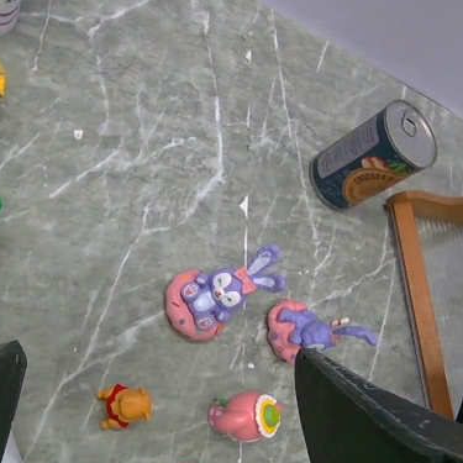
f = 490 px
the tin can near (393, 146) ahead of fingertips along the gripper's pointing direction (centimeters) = 32.2
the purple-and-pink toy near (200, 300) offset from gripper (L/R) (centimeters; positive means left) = -2.4
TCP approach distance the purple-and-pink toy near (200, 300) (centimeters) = 17.5
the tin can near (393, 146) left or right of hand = right
